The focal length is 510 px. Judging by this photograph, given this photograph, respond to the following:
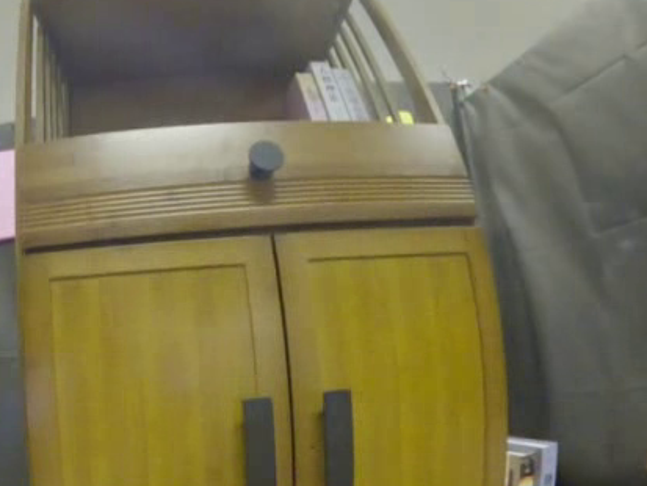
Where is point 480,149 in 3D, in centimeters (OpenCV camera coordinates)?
(50.0, -32.1, 146.8)

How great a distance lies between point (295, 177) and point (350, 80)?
519 mm

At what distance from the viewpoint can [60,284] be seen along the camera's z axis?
53.4 cm

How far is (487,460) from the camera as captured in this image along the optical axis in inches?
22.96

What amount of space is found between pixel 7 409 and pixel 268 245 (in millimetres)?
1019

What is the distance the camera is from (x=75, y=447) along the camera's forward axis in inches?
18.84

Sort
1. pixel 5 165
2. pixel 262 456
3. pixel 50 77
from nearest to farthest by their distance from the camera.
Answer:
pixel 262 456, pixel 50 77, pixel 5 165

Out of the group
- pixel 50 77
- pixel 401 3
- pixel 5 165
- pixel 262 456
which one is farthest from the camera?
pixel 401 3

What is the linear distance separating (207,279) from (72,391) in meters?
0.221

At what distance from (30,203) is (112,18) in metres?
0.603

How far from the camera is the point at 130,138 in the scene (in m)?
0.615

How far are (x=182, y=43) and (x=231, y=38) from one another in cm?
11.0

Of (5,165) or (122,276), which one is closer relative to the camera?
(122,276)

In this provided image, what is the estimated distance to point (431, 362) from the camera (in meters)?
0.607

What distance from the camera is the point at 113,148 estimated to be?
0.606m

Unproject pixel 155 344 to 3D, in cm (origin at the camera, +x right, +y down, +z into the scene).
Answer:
(-19.1, 13.3, 54.3)

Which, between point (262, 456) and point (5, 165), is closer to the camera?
point (262, 456)

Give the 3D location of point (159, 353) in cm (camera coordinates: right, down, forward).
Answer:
(-18.6, 14.5, 54.0)

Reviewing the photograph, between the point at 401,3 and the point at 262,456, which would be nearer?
the point at 262,456

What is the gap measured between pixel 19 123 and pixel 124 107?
483 millimetres

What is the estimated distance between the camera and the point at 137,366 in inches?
20.83

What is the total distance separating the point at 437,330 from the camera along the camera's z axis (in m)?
0.622

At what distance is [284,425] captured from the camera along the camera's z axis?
0.549m
